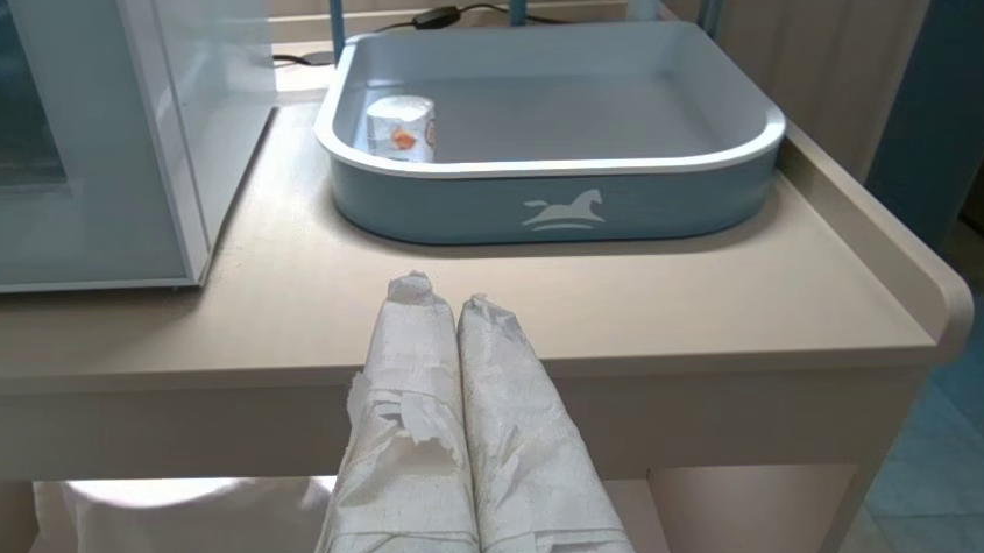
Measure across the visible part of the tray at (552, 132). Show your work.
Actual span ≈ 33.0 cm
Edges: (319, 140), (784, 126)
Apparent span = √((784 - 319)² + (140 - 126)²) = 465 px
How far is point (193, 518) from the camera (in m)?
0.713
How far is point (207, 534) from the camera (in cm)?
72.1
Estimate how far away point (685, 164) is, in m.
0.495
